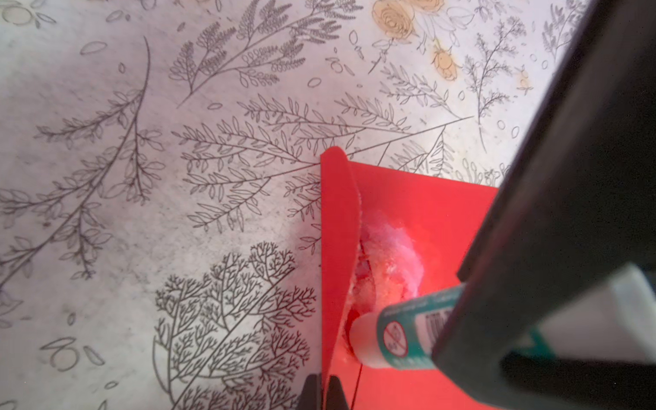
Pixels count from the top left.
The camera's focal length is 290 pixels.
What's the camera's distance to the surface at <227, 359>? Looks like 3.5 inches.
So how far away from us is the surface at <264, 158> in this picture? Depth: 4.6 inches.
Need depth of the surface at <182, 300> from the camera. Estimated at 3.6 inches.
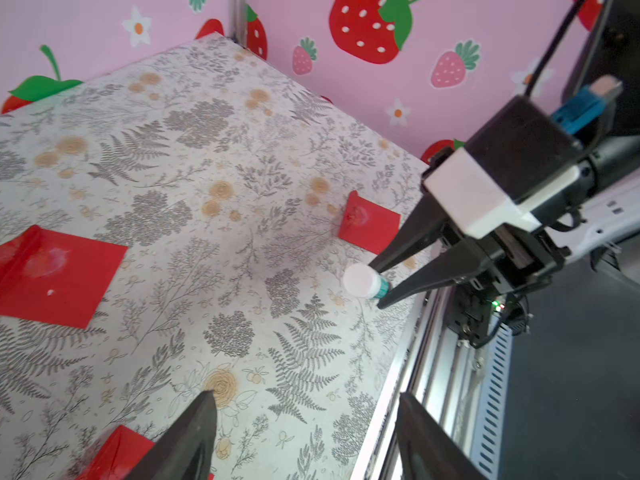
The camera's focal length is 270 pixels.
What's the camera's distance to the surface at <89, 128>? Looks like 17.6 inches.
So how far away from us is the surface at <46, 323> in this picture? Depth: 11.6 inches.
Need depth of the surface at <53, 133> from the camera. Estimated at 16.8 inches.
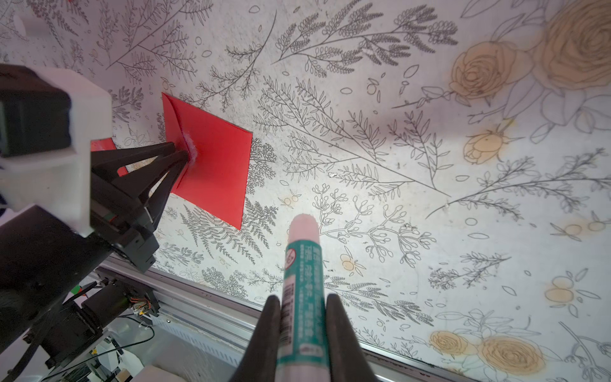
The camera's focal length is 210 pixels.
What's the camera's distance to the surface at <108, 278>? Looks like 16.5 inches.
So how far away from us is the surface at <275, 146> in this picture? Depth: 6.9 inches.
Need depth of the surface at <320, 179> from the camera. Estimated at 6.7 inches.
